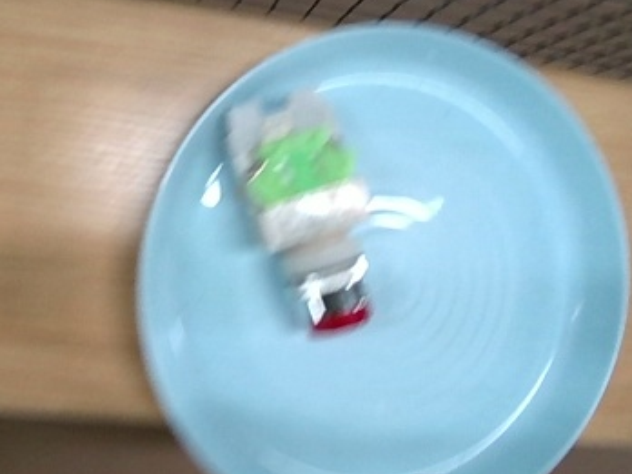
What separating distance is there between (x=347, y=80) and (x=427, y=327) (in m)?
0.103

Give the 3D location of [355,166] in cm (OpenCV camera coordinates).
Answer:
(1.5, -2.8, 27.8)

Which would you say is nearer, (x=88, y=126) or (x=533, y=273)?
(x=88, y=126)

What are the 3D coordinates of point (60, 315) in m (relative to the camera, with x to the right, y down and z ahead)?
(-0.095, 0.029, 0.253)

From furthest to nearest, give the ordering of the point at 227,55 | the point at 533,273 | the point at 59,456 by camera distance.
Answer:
the point at 59,456
the point at 533,273
the point at 227,55

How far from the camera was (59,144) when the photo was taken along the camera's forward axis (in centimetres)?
25.4

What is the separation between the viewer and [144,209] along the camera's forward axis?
0.863 ft

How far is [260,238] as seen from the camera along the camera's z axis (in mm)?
269

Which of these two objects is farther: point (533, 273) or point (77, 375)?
point (533, 273)

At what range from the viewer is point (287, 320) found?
272mm

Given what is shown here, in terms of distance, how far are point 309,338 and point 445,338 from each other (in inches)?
2.23

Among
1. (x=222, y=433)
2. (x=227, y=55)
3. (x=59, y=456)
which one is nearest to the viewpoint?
(x=222, y=433)

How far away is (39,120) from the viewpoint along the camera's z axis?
0.252 m

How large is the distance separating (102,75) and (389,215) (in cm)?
12.5

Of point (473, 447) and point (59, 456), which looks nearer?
point (473, 447)

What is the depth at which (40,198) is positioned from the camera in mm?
252

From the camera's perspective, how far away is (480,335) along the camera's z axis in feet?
0.962

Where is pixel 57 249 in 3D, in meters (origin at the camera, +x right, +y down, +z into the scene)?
(-0.096, 0.005, 0.253)

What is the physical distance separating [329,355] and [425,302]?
1.77 inches

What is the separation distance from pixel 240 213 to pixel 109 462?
0.215 metres

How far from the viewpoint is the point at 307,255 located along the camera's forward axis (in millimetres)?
267

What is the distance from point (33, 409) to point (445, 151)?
188mm

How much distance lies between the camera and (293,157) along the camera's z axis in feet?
0.852
